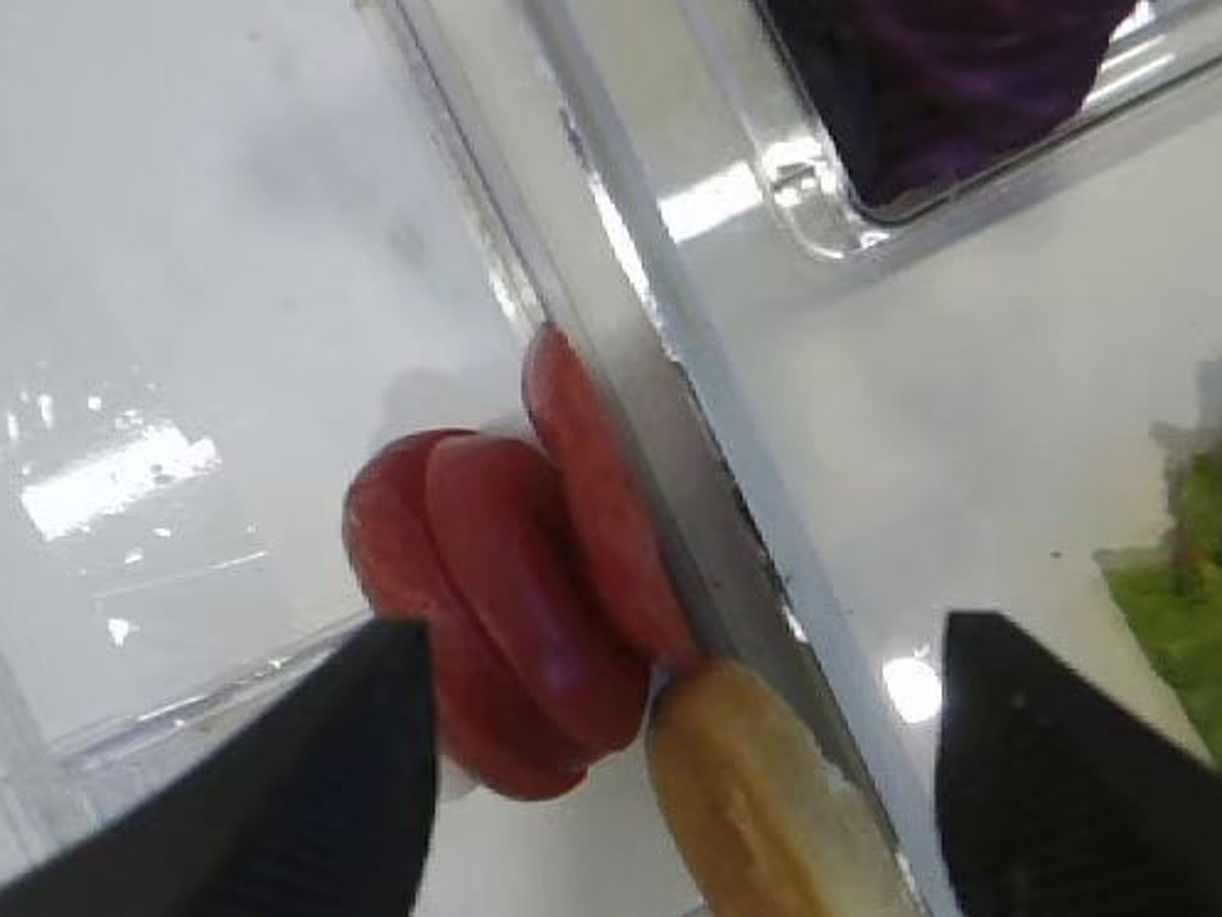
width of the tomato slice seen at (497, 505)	21 millimeters.
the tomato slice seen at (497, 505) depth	236 millimeters.
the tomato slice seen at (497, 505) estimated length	71 millimeters.
